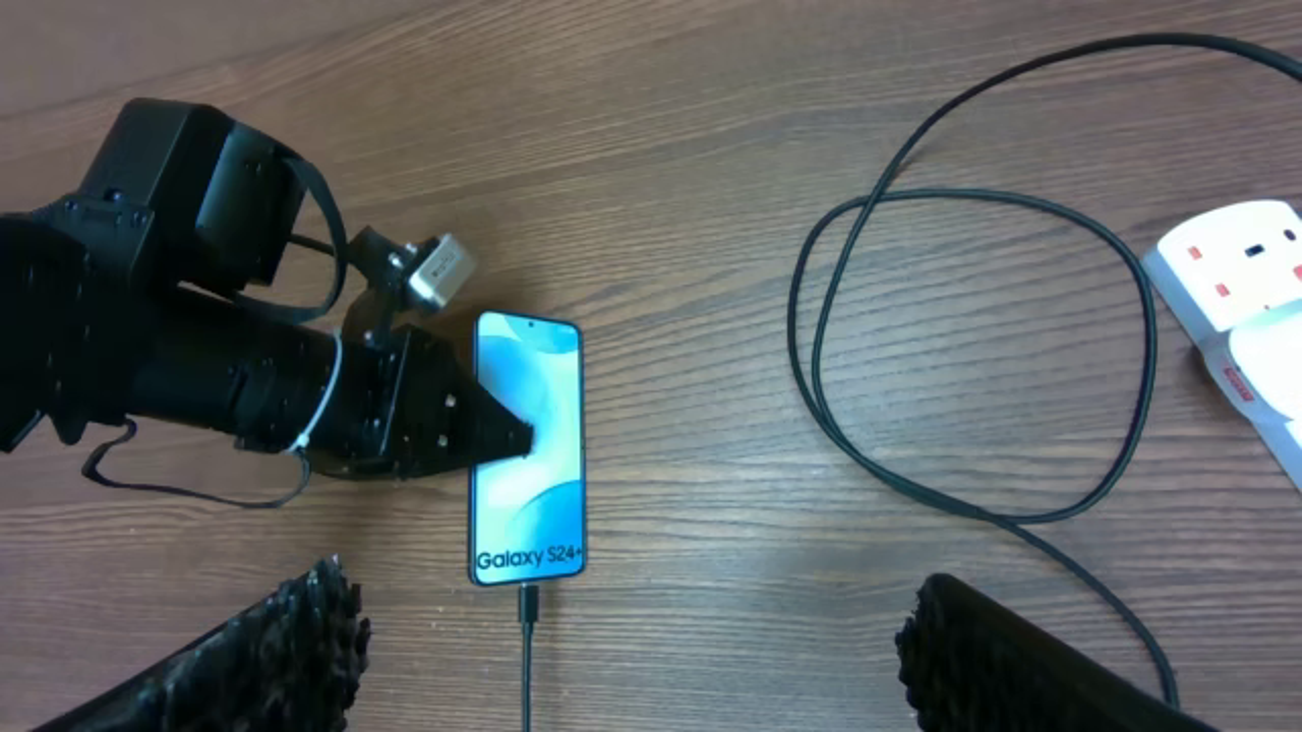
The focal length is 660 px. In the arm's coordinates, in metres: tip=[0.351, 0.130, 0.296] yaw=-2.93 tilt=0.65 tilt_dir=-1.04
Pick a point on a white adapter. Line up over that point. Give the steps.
White adapter: at (1223, 265)
Going straight down, the gripper lands at: (769, 519)
Error right in the image: about 0.229 m
Error up in the image: about 0.130 m
Image right, in the arm's axes = (cos(yaw), sin(yaw)) = (cos(-2.93), sin(-2.93)) = (-0.978, -0.210)
Image up, in the arm's axes = (-sin(yaw), cos(yaw)) = (0.210, -0.978)
Move = error right * image right + error up * image up = 0.229 * (-0.978, -0.210) + 0.130 * (0.210, -0.978) = (-0.197, -0.175) m
Goal = tip + move = (0.351, 0.130) + (-0.197, -0.175) = (0.154, -0.045) m
Distance to move = sqrt((-0.197)^2 + (-0.175)^2) = 0.264 m
Lined up to begin with (within 0.02 m)? 0.264 >= 0.02, so no
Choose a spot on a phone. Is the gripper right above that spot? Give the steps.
Phone: at (525, 541)
Going straight down, the gripper lands at: (769, 519)
Error right in the image: about -0.142 m
Error up in the image: about -0.015 m
Image right, in the arm's axes = (cos(yaw), sin(yaw)) = (cos(-2.93), sin(-2.93)) = (-0.978, -0.210)
Image up, in the arm's axes = (-sin(yaw), cos(yaw)) = (0.210, -0.978)
Move = error right * image right + error up * image up = -0.142 * (-0.978, -0.210) + (-0.015) * (0.210, -0.978) = (0.136, 0.044) m
Goal = tip + move = (0.351, 0.130) + (0.136, 0.044) = (0.487, 0.174) m
Distance to move = sqrt(0.136^2 + 0.044^2) = 0.143 m
Lined up (within 0.02 m)? 0.143 >= 0.02, so no
